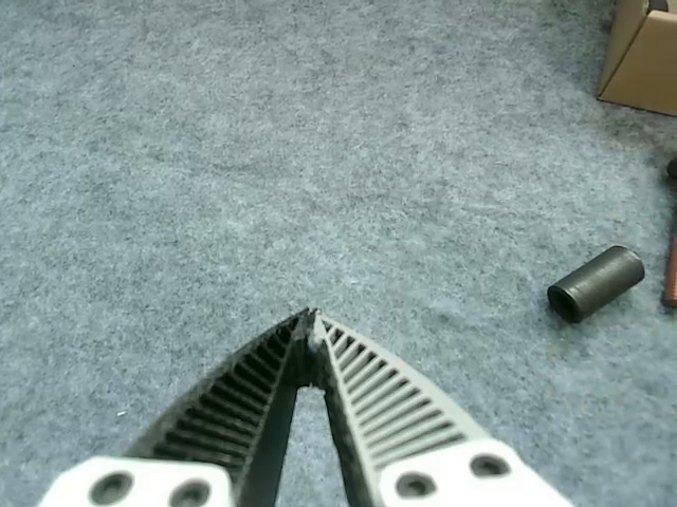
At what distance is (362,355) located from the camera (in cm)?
10.8

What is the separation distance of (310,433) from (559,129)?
0.187 m

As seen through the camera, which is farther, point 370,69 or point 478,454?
point 370,69

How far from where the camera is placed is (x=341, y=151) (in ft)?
0.794

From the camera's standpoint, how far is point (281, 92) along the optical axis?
26.1 cm

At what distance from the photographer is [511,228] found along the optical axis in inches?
8.59

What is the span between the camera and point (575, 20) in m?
0.269

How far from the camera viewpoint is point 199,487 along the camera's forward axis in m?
0.073

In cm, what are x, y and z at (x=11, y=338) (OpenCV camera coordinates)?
(-14.5, 3.8, 21.2)

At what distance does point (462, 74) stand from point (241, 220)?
14.2 cm

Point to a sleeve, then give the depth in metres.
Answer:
(595, 281), 0.189 metres

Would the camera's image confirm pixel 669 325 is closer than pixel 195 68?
Yes

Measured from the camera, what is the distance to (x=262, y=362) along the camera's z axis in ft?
0.352

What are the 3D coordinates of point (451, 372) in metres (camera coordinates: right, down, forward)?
(0.046, 0.049, 0.194)

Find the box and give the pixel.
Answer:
[640,54]

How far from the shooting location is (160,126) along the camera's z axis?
10.10 inches

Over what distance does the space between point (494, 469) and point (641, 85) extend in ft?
0.729

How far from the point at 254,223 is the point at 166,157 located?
6.3cm

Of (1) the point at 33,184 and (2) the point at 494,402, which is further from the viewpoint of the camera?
(1) the point at 33,184
